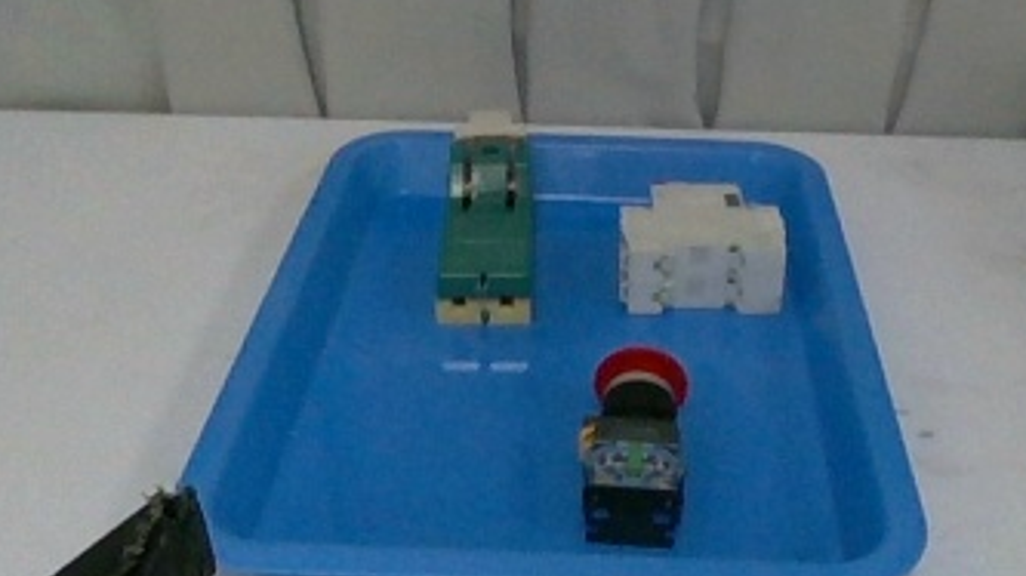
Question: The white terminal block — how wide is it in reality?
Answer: ~0.076 m

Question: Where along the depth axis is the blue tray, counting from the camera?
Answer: ~0.505 m

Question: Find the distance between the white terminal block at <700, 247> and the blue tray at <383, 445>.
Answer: ~0.175 m

